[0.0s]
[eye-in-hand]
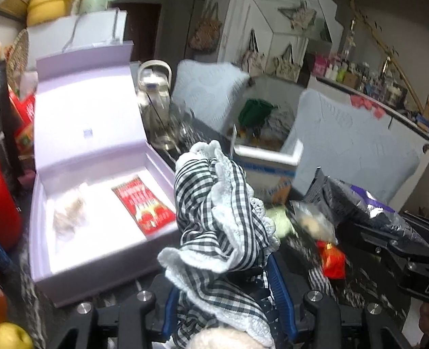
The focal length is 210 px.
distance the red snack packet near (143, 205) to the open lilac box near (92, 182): 13.0 cm
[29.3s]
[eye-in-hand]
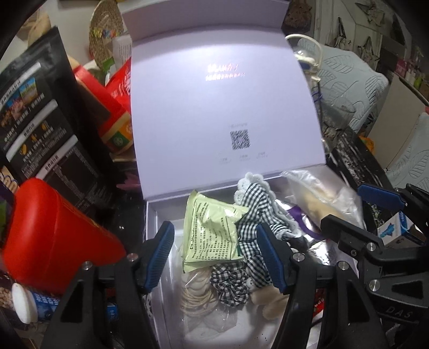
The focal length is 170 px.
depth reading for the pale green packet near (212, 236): 13.4 cm
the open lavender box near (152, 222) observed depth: 16.1 cm
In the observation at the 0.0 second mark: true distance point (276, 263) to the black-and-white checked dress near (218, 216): 4.2 cm
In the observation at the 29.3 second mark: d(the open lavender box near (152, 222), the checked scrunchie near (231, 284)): 10.0 cm
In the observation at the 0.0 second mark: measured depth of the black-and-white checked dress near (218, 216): 8.1 cm
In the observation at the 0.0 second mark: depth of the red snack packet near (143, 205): 30.3 cm
